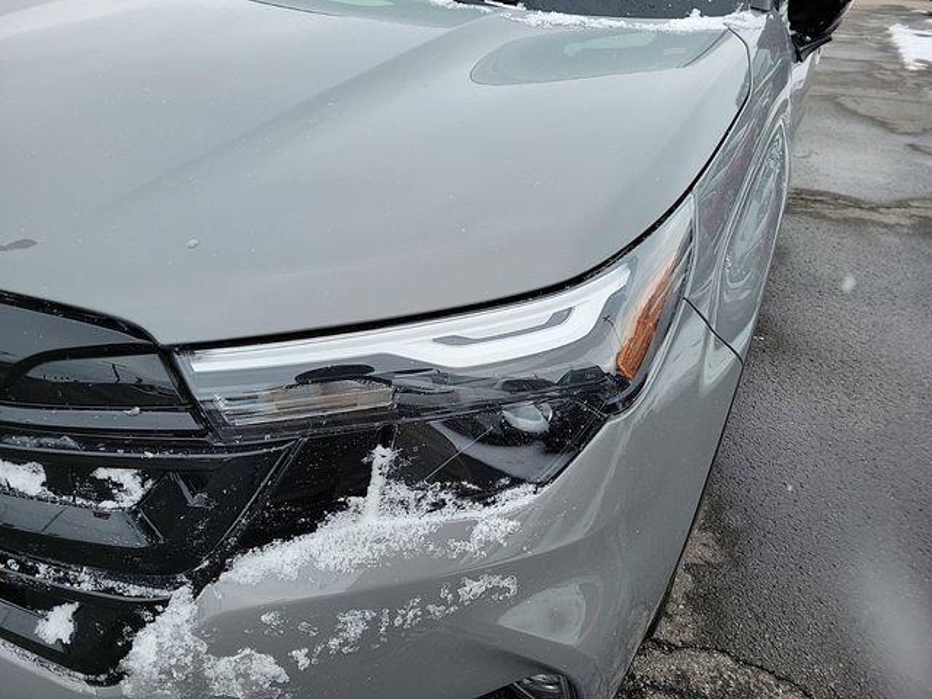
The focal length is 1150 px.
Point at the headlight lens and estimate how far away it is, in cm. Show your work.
Position in the image: (468, 367)
Opposite edges: (210, 420), (669, 324)
Apparent size = √((669 − 210)² + (420 − 324)²) = 469 px
Real size ≈ 48.0 cm
Distance = focal length × real size / apparent size = 1150 × 48.0 / 469 = 117.7 cm
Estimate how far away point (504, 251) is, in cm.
120.2
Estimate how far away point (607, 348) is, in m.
1.211
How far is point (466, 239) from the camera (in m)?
1.211
